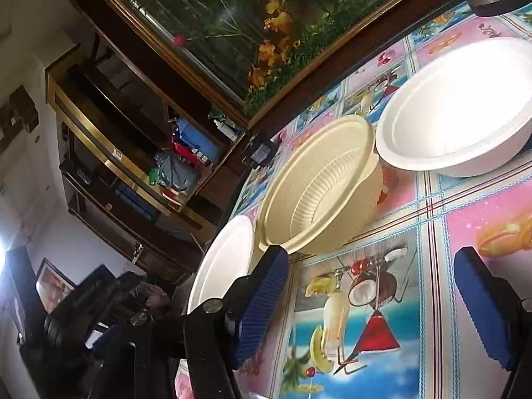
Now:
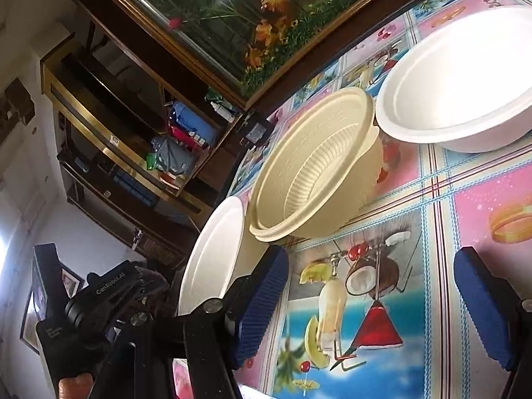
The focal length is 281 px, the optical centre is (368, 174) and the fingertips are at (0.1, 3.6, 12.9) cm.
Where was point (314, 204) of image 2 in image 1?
[319, 224]
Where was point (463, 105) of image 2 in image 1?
[456, 132]
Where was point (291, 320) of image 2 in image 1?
[297, 330]
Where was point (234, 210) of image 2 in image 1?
[242, 229]
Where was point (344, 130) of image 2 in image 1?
[346, 154]
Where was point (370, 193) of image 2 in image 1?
[371, 213]
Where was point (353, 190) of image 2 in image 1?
[355, 211]
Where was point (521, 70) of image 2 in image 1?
[509, 98]
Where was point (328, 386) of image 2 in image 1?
[332, 389]
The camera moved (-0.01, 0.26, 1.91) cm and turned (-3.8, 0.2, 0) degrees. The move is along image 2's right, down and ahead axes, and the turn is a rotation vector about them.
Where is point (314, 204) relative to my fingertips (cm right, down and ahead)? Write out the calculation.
Same point in image 1: (319, 224)
Lens distortion: small
Corrected for the turn = (319, 224) rotated by (3.8, -0.2, 0) degrees = (318, 205)
Shift in x = 318 - 314 = 4 px, too small to triangulate
Depth ≈ 16.1 cm
Right of the camera = (x - centre x) × depth / focal length = (314 - 368) × 16.1 / 281 = -3.1 cm
Down from the camera = (y - centre y) × depth / focal length = (204 - 174) × 16.1 / 281 = 1.7 cm
Offset = (right, down, depth) - fingertips = (-3.1, 1.7, 16.1) - (0.1, 3.6, 12.9) = (-3.2, -1.9, 3.2) cm
Is that point where the fingertips would close? no
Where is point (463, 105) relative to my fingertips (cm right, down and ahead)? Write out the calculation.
Same point in image 1: (456, 132)
Lens distortion: small
Corrected for the turn = (456, 132) rotated by (3.8, -0.2, 0) degrees = (456, 113)
Shift in y = 113 - 105 = 8 px, too small to triangulate
Depth ≈ 18.6 cm
Right of the camera ≈ 6.7 cm
Down from the camera ≈ -4.9 cm
Offset = (right, down, depth) - fingertips = (6.7, -4.9, 18.6) - (0.1, 3.6, 12.9) = (6.6, -8.5, 5.7) cm
Is that point where the fingertips would close? no
